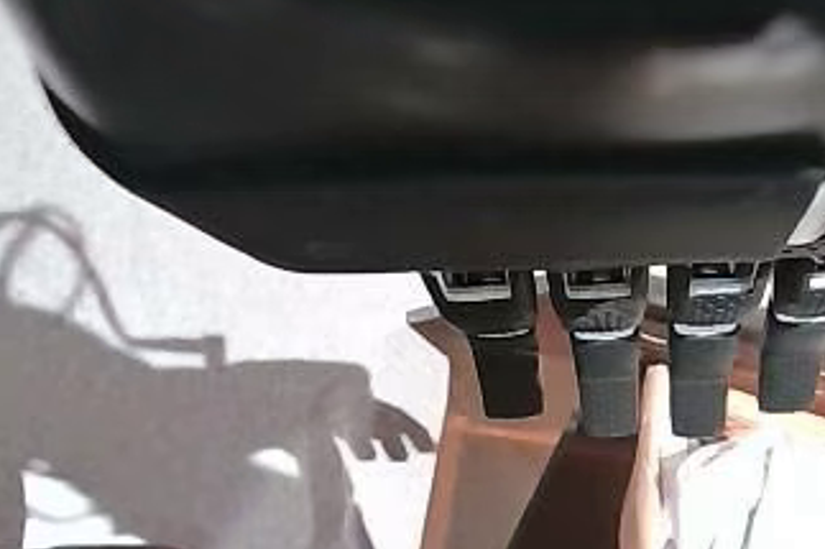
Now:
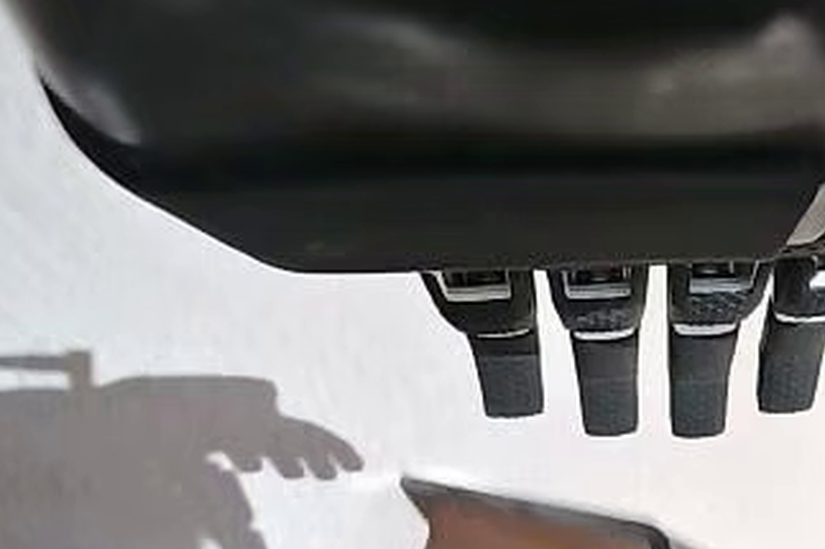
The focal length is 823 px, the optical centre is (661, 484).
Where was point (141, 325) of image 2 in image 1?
[109, 218]
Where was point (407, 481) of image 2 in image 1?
[412, 316]
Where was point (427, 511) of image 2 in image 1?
[440, 342]
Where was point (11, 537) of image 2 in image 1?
[65, 442]
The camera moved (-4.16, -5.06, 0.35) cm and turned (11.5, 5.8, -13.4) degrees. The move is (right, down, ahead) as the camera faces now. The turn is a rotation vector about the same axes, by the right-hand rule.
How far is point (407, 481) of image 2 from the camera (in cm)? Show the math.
Same point in image 1: (412, 316)
Lens distortion: small
With the camera's turn undone = (412, 316) rotated by (-11.5, -5.8, 13.4) degrees = (354, 416)
Parallax in y = 416 - 481 = -65 px
Pixels from centre = 416 - 484 = -68 px
Depth = (focal length * move down - pixels from centre * move ahead) / parallax = (823 * (-5.06) - (-68) * 0.35) / (-65) = (-4164.38 - (-23.8)) / (-65) = -4140.58 / (-65) = 63.7 cm
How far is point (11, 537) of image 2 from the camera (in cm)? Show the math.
Same point in image 1: (65, 442)
Lens distortion: small
With the camera's turn undone = (65, 442) rotated by (-11.5, -5.8, 13.4) degrees = (-58, 451)
Parallax in y = 451 - 537 = -86 px
Pixels from centre = 451 - 484 = -33 px
Depth = (focal length * move down - pixels from centre * move ahead) / parallax = (823 * (-5.06) - (-33) * 0.35) / (-86) = (-4164.38 - (-11.55)) / (-86) = -4152.83 / (-86) = 48.3 cm
